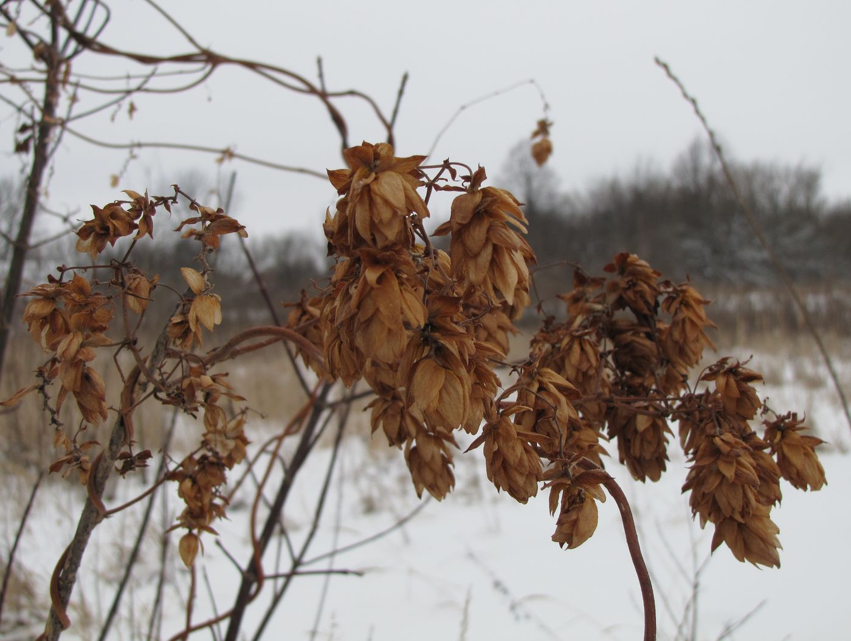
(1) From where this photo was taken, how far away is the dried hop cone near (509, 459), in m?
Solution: 0.237
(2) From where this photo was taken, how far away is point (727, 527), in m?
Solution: 0.286
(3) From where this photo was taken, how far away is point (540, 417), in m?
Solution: 0.275
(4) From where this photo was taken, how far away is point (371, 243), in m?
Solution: 0.214
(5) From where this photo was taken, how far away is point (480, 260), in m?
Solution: 0.227
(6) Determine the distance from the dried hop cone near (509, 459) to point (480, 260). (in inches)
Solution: 2.5
